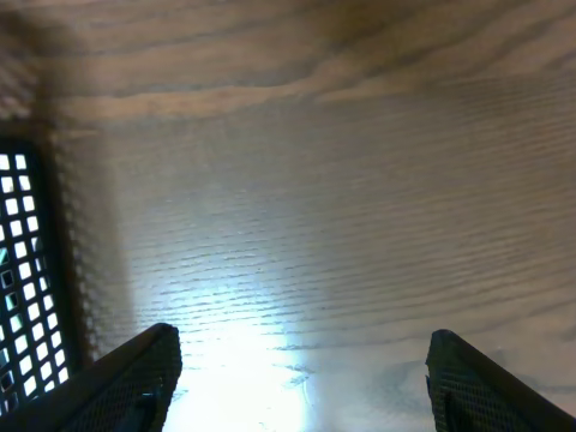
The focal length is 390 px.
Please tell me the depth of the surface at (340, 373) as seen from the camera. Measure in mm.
267 millimeters

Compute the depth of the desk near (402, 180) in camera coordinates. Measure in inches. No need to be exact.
10 inches

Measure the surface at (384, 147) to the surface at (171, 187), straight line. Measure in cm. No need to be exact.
14 centimeters

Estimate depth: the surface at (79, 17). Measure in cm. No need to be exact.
24 centimeters

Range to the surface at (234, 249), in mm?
258 millimeters

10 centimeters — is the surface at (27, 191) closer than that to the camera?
no

